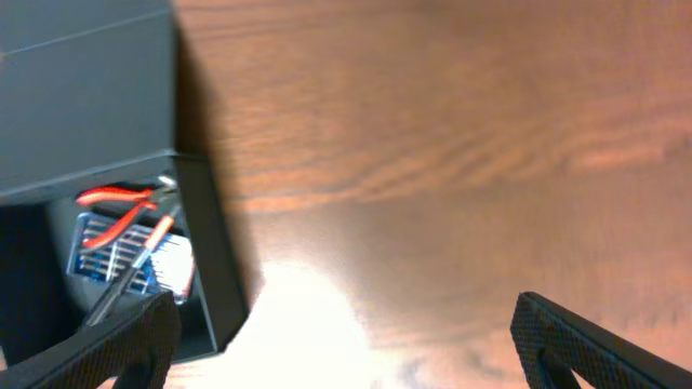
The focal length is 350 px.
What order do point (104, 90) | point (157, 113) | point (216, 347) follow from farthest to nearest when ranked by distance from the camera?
point (104, 90), point (157, 113), point (216, 347)

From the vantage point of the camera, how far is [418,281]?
379 mm

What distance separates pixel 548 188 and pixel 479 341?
18.1 cm

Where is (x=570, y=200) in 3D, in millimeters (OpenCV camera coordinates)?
(241, 8, 369)

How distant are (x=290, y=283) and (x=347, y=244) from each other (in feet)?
0.251

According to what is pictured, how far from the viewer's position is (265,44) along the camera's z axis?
0.375m

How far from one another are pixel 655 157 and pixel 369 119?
0.302m

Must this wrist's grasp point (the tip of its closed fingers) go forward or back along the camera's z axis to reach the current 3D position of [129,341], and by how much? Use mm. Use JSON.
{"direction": "back", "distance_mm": 20}

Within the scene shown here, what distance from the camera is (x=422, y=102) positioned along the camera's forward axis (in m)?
0.371

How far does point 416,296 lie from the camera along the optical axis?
1.247ft

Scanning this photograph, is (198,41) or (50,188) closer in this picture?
(50,188)

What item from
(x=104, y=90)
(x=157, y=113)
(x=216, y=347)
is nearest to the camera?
(x=216, y=347)

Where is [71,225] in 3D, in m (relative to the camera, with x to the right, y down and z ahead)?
(-0.306, 0.037, 0.392)

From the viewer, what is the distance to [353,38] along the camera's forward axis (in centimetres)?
37.1

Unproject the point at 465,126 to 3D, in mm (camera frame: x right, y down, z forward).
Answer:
(130, -70, 370)

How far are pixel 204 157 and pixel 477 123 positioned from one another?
292mm

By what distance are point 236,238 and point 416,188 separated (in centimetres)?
20.4

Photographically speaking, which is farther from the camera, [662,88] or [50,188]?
[662,88]

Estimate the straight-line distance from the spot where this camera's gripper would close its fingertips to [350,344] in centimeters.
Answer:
31.9

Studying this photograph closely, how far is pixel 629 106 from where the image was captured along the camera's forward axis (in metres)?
0.362

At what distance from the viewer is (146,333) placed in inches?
3.18

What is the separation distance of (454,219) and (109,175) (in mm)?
347

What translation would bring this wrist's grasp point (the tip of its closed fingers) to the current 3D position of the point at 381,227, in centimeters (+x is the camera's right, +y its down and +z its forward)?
(4.2, 0.2, 28.4)

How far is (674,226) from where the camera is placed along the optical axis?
0.365 metres

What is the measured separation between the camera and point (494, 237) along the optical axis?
0.374m

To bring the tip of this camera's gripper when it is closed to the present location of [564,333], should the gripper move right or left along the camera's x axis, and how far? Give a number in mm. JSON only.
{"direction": "right", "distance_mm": 48}
